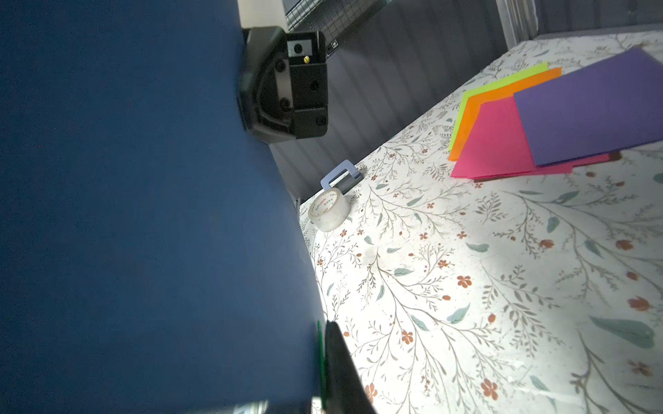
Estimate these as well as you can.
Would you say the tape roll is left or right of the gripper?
right
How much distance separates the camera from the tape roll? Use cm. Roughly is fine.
54 centimeters
